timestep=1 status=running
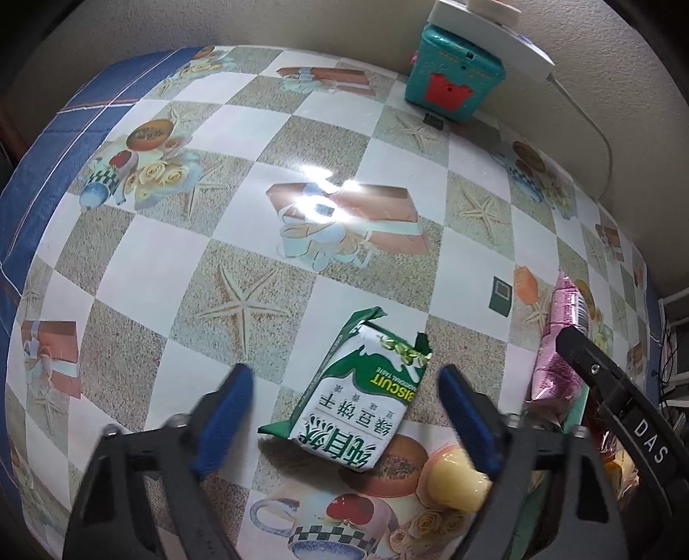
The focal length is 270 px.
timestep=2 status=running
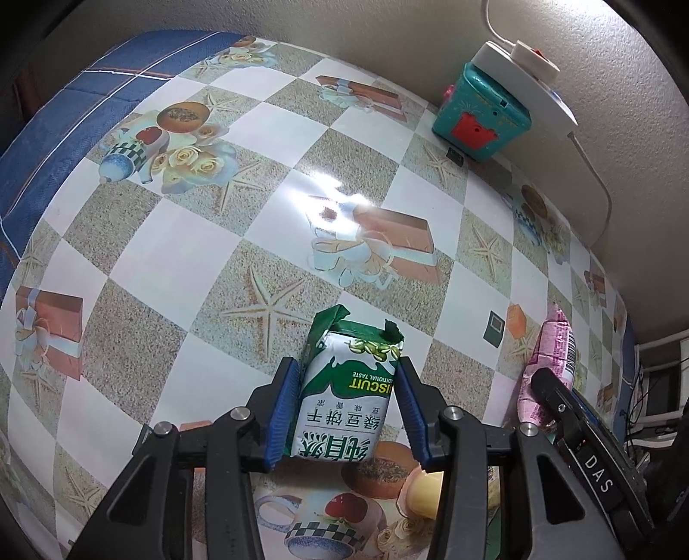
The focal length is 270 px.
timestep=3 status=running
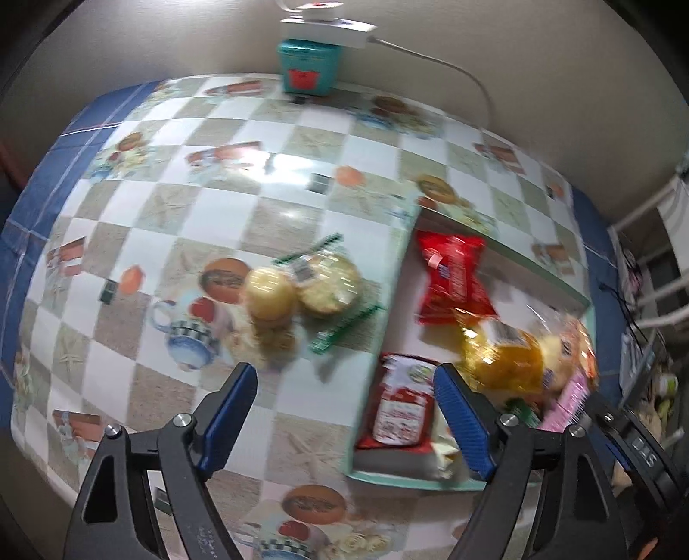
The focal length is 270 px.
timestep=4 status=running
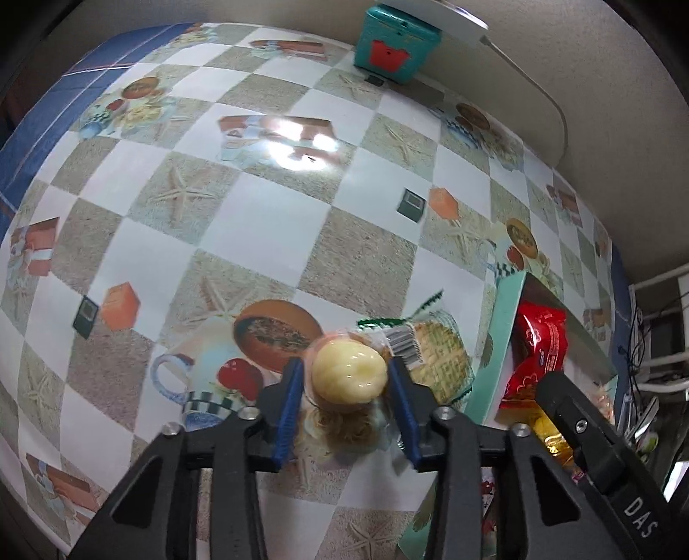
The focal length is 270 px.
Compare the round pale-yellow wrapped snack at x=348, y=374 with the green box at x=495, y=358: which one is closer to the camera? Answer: the round pale-yellow wrapped snack
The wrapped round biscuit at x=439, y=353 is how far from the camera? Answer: 14 cm
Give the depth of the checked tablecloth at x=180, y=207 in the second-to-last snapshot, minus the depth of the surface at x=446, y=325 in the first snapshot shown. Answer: 7 cm
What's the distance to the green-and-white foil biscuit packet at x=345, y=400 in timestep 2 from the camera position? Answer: 10 cm
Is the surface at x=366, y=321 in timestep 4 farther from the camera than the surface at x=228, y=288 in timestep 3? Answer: nope
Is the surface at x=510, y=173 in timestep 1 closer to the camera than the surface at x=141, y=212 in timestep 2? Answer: nope
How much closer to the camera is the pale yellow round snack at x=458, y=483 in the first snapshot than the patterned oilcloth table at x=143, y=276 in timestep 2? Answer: 2 cm
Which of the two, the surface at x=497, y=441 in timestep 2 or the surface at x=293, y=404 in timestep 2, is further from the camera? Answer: the surface at x=293, y=404 in timestep 2
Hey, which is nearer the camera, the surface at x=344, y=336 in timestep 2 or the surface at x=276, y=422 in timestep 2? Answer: the surface at x=276, y=422 in timestep 2
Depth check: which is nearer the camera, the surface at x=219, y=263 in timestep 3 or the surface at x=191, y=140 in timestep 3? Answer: the surface at x=219, y=263 in timestep 3
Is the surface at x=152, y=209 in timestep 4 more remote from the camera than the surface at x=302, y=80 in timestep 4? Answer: nope
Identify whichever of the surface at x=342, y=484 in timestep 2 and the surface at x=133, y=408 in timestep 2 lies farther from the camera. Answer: the surface at x=342, y=484 in timestep 2
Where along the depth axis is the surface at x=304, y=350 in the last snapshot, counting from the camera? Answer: 14 cm
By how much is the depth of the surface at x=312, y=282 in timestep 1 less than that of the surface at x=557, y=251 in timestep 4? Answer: 10 cm
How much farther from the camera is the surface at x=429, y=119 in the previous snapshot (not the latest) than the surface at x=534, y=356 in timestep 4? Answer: 17 cm
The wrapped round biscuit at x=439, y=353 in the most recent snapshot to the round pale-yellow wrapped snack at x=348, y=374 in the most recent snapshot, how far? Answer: 6 cm
